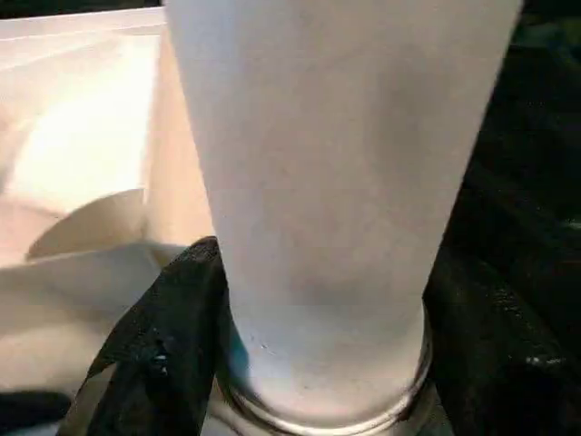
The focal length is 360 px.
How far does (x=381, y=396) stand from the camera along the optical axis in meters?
0.078

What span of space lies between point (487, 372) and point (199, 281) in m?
0.059

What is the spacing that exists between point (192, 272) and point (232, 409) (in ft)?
0.112

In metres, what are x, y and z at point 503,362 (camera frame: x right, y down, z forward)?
(0.037, 0.025, 0.062)

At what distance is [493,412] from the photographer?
2.49 inches

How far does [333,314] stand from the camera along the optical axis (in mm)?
62

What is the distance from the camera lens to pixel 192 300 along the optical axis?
0.074m

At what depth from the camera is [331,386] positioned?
0.245ft

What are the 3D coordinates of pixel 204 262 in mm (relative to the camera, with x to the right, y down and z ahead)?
(-21, 10, 85)

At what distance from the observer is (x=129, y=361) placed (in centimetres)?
6.0

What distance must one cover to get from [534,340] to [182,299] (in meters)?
0.065

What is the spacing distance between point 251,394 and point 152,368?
28mm

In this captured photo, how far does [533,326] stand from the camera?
0.204 feet

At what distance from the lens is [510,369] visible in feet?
0.199

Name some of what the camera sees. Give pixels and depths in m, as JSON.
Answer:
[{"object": "leg", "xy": [335, 181], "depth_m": 0.048}]
